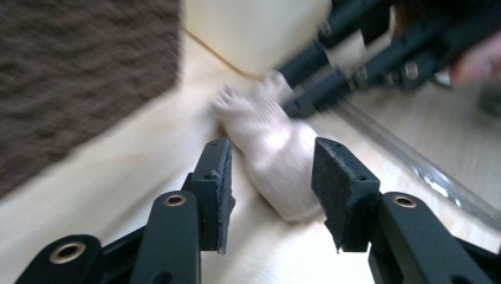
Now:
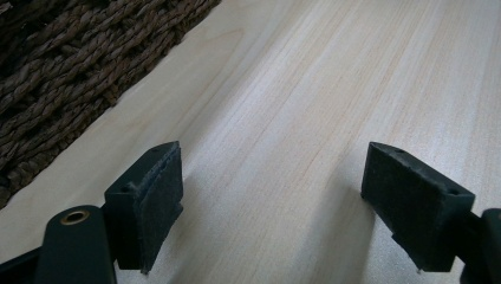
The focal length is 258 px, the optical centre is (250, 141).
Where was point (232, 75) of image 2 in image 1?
[106, 215]
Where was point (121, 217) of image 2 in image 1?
on the gripper
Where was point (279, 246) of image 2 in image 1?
out of view
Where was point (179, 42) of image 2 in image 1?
[62, 160]
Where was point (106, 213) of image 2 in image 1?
on the gripper
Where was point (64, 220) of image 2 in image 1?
on the gripper
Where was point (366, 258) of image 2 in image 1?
out of view
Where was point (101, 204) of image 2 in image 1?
on the gripper
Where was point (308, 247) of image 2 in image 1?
out of view
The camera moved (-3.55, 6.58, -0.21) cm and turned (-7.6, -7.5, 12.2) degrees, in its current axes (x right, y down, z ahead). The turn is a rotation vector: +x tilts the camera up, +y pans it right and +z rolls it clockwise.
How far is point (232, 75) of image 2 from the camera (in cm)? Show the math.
Same point in image 1: (106, 215)
Lens distortion: small
Corrected for the turn = (106, 215) rotated by (7.6, 7.5, -12.2) degrees = (165, 199)
Shift in y = 199 - 75 = 124 px
Pixels from centre = 199 - 141 = 58 px
Depth = (focal length * move down - pixels from centre * move ahead) / shift = (258 * 6.58 - 58 * (-0.21)) / 124 = (1697.64 - (-12.18)) / 124 = 1709.82 / 124 = 13.8 cm
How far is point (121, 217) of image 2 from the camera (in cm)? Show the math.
Same point in image 1: it moves with the camera, so can't triangulate
Depth by eye ≈ 6.2 cm
